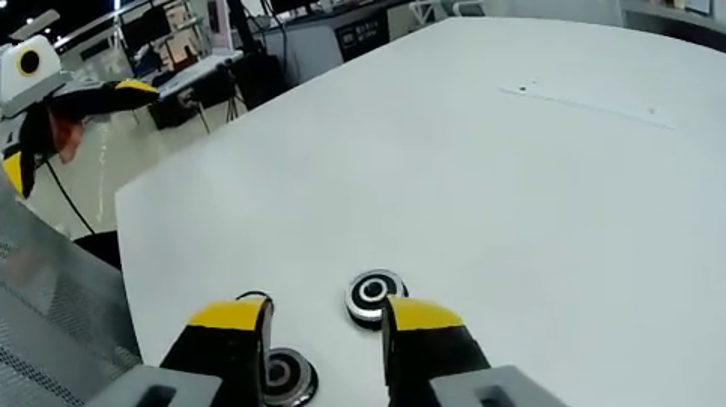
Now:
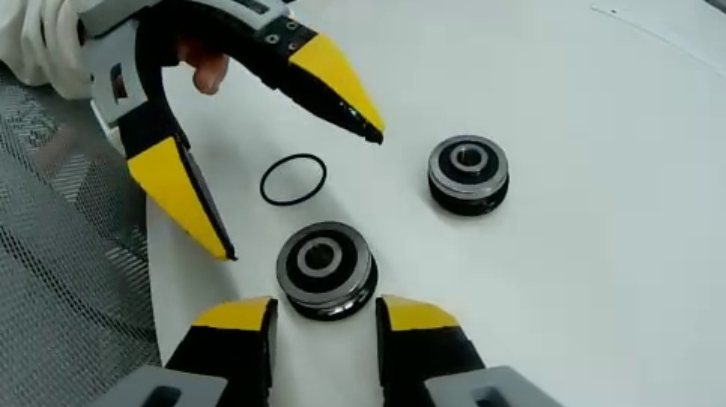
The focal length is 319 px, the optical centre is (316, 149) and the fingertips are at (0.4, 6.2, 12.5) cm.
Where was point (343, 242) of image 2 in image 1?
[290, 362]
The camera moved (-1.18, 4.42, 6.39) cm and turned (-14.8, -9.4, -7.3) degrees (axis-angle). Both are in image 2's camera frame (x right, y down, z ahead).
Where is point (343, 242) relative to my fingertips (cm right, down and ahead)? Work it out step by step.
Match in image 1: (290, 362)
Lens distortion: too large to triangulate
Depth by eye: about 13.1 cm
Right of the camera: about 1.1 cm
Down from the camera: about 4.0 cm
Offset = (right, down, depth) - fingertips = (1.1, 4.0, 13.1) - (0.4, 6.2, 12.5) = (0.7, -2.2, 0.6) cm
If I closed now, would that point be between the fingertips? no
